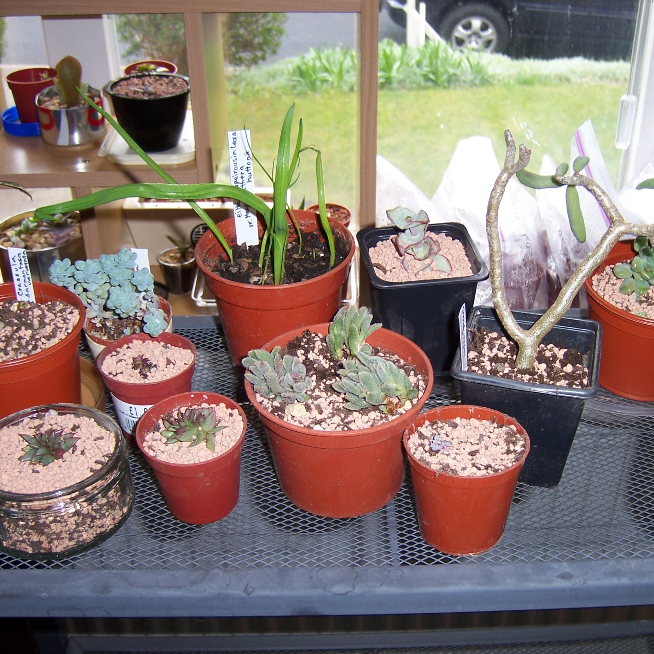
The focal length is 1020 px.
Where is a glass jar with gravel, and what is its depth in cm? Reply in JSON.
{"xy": [55, 491], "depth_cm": 63.9}
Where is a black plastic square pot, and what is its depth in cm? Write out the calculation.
Pixel: (537, 399)
Edges: (525, 312), (549, 486)
Apparent span = sqrt((549 - 525)^2 + (486 - 312)^2) = 176 px
Real span: about 11.9 cm
Distance from the camera = focal length * real span / apparent span = 1020 * 11.9 / 176 = 69.0 cm
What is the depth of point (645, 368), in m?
0.762
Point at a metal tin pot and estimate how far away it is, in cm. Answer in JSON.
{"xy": [36, 255], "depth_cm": 111.1}
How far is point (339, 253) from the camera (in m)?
0.822
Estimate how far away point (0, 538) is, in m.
0.652
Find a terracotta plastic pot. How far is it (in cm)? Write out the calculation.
Pixel: (343, 453)
Edges: (306, 509), (405, 338)
Apparent span = sqrt((405 - 306)^2 + (509 - 338)^2) = 198 px
Real span: about 13.1 cm
Distance from the camera = focal length * real span / apparent span = 1020 * 13.1 / 198 = 67.5 cm
